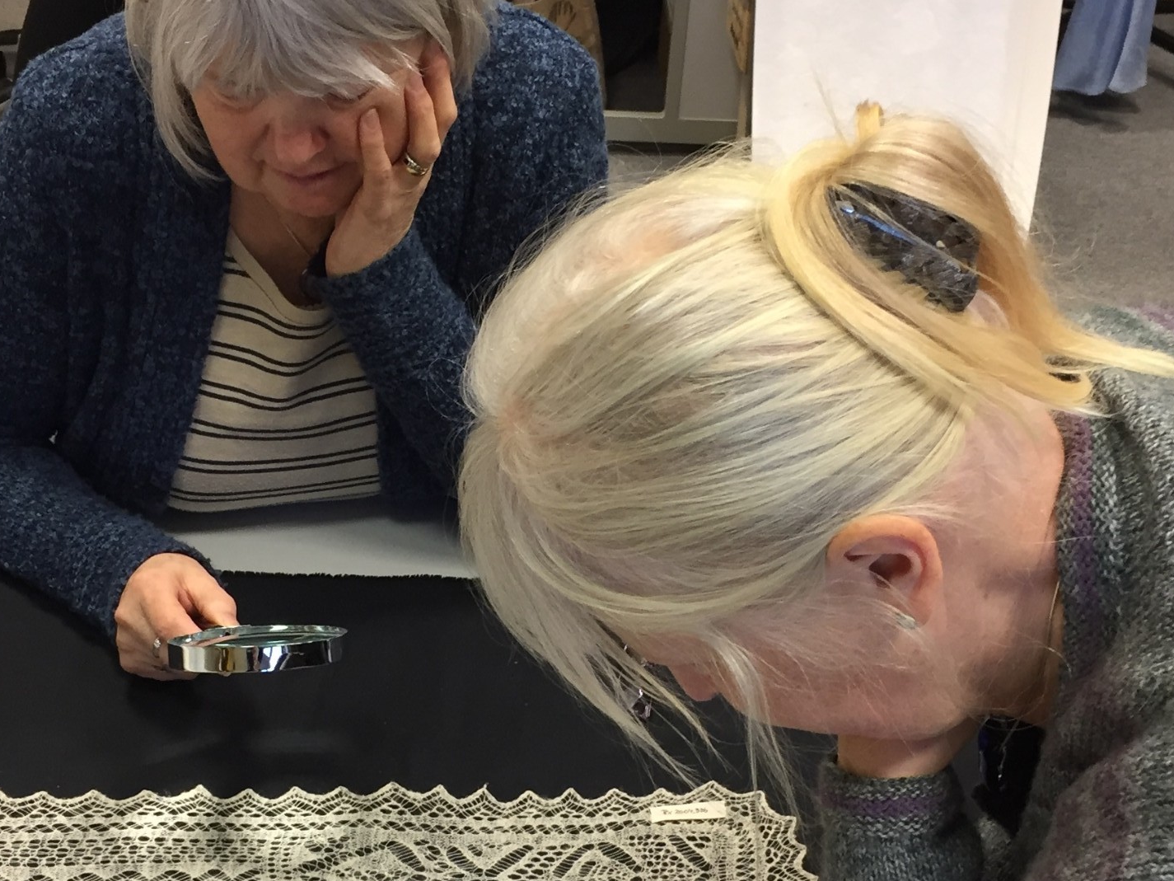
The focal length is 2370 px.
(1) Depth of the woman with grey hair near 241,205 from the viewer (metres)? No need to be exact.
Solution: 1.7 m.
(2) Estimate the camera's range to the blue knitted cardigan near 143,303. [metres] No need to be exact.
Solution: 1.7 m.
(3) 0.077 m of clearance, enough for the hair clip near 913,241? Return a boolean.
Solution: True
